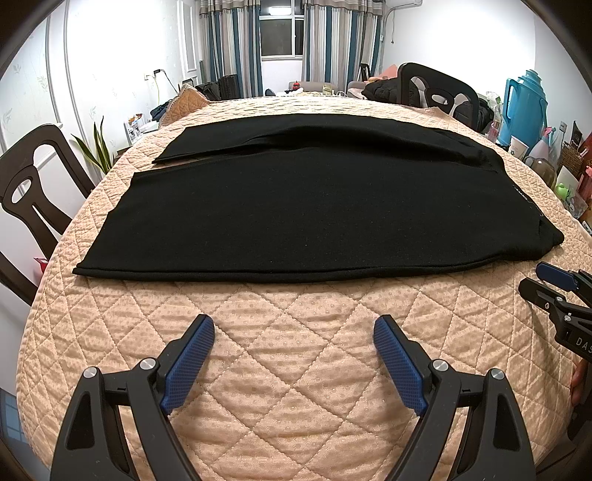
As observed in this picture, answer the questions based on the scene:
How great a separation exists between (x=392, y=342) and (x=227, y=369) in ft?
0.264

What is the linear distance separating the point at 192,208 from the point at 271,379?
0.149m

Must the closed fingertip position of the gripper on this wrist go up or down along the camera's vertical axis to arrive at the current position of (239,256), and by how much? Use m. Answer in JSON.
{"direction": "up", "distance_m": 0.033}

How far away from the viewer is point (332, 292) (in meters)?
0.132

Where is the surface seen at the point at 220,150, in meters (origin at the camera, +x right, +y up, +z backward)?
(-0.088, 0.126, -0.248)

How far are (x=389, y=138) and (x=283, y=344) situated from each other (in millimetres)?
276

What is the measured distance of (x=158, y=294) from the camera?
0.129 meters

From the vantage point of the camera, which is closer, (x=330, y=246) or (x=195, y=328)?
(x=195, y=328)

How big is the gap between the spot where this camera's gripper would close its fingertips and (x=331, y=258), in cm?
4.3

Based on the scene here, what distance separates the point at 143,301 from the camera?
0.410ft

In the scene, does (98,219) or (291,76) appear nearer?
(98,219)

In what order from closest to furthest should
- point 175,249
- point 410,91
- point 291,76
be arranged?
point 175,249, point 410,91, point 291,76

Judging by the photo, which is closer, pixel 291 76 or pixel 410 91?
pixel 410 91

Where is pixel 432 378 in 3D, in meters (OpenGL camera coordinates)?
(0.052, -0.046, -0.064)

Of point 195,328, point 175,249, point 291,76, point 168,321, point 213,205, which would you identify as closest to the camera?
point 195,328

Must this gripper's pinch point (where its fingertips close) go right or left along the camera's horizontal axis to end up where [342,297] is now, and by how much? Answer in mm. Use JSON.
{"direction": "right", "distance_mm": 29}

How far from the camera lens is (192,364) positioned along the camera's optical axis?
0.270 feet

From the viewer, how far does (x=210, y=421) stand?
8.3cm

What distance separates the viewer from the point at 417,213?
17.5cm

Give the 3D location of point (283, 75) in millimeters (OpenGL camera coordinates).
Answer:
(-157, 3191, -3136)

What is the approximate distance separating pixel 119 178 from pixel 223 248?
0.243m

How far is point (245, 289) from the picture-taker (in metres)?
0.134

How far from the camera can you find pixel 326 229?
0.161 metres

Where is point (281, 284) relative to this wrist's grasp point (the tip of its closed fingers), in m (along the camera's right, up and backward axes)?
(-0.007, 0.017, -0.005)

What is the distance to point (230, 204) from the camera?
0.594 ft

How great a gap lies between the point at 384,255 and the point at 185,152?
0.890ft

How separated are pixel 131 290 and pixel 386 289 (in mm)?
171
